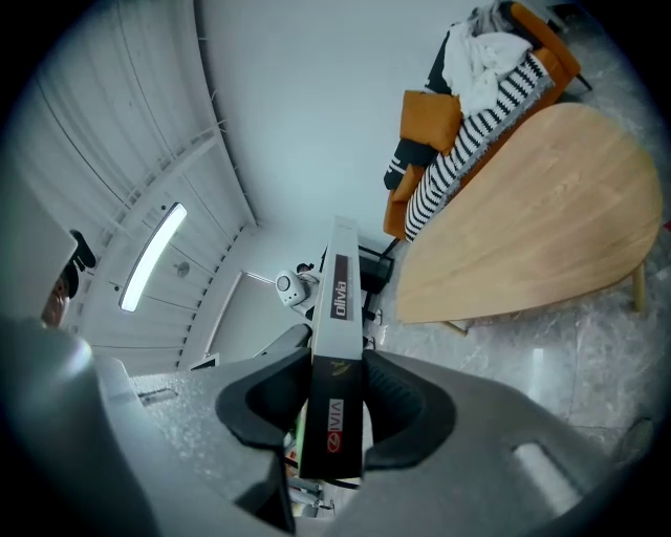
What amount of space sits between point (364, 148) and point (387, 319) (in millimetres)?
1927

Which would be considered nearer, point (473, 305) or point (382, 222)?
point (473, 305)

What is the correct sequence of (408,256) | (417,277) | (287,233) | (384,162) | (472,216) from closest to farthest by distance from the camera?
(472,216) → (417,277) → (408,256) → (384,162) → (287,233)

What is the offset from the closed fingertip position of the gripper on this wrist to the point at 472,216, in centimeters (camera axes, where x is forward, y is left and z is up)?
(30.6, -45.6, 23.2)

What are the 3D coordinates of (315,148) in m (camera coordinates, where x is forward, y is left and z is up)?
(1.448, 0.221, 1.314)

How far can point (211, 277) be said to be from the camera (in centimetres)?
254.8

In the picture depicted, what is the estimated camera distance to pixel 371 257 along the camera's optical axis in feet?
7.779

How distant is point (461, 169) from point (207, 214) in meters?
2.897

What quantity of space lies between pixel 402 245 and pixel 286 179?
1899 mm

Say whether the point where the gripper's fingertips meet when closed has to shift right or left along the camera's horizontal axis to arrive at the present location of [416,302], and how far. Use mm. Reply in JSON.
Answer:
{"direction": "right", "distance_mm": 345}

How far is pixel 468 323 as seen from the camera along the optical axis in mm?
728

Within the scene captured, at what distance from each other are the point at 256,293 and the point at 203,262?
1081 millimetres

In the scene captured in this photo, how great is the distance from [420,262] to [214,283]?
3.302 metres

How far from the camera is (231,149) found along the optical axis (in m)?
1.641

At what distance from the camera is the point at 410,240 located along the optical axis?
4.259 ft

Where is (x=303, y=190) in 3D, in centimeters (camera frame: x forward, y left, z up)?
(207.0, 45.2, 113.5)

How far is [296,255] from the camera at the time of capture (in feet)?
10.043

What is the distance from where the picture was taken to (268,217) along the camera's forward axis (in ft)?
9.654

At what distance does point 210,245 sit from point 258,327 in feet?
5.429

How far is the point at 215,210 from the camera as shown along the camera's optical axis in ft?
6.689

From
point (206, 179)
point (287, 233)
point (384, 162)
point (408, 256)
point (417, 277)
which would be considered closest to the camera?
point (417, 277)

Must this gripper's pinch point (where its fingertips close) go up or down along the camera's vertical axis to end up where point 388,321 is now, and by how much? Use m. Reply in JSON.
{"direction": "down", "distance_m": 0.565}

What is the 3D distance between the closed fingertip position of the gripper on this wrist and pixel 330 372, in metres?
0.019

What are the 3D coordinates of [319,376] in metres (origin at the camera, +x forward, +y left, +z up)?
(0.094, 0.011, -0.069)

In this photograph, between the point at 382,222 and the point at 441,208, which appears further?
the point at 382,222

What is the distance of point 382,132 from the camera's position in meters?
1.112

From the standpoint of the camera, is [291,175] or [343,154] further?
[291,175]
